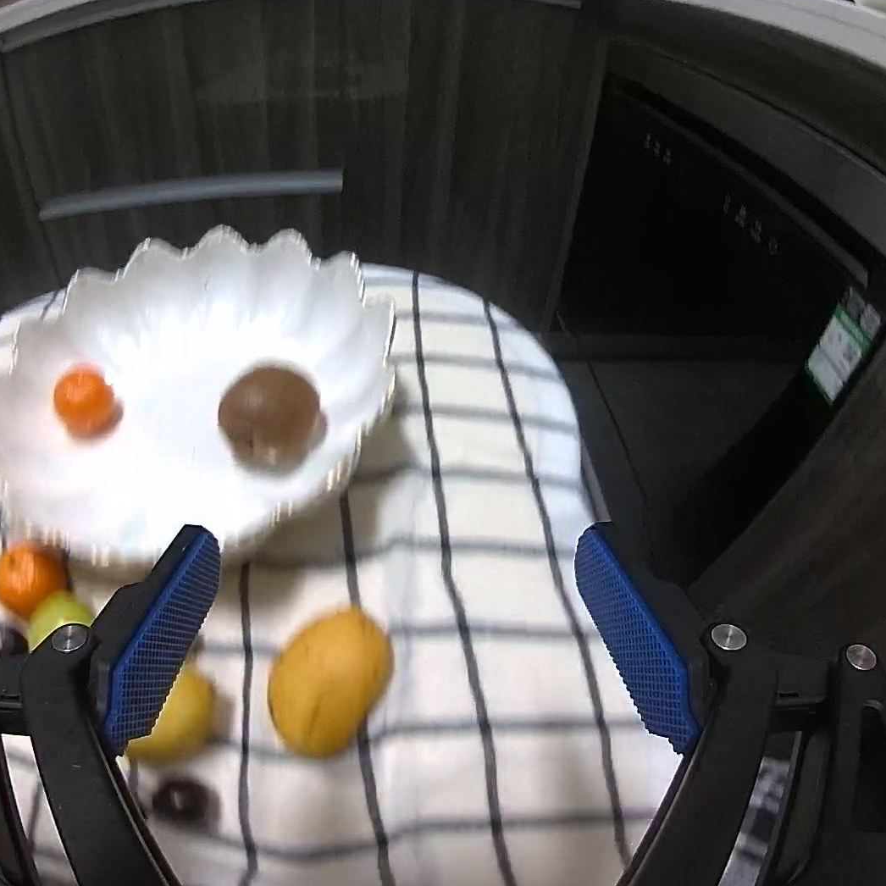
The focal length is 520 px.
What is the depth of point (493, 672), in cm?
23.5
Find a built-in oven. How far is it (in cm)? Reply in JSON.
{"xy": [744, 263], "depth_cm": 41.9}
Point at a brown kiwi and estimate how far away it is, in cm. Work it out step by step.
Position in the image: (268, 408)
Edges: (248, 372), (297, 462)
Apparent size = √((297 - 248)² + (462 - 372)²) = 102 px
True size ≈ 6.2 cm
Distance = focal length × true size / apparent size = 520 × 6.2 / 102 = 31.6 cm
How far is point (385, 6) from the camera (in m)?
0.62
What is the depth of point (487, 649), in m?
0.24
